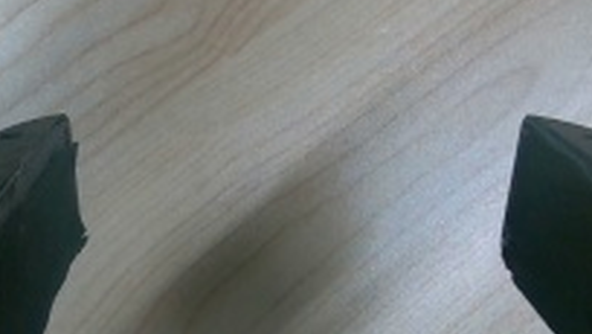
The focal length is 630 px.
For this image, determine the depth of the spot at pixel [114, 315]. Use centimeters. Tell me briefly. Seen from the camera, the spot at pixel [114, 315] lies at a depth of 13.3 cm.
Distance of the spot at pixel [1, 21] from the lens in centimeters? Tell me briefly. The spot at pixel [1, 21] lies at roughly 13.6 cm from the camera.
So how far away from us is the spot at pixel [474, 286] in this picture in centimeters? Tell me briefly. The depth of the spot at pixel [474, 286] is 14.7 cm.
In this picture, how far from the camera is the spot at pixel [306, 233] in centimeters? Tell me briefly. In camera coordinates, the spot at pixel [306, 233] has a depth of 14.2 cm.
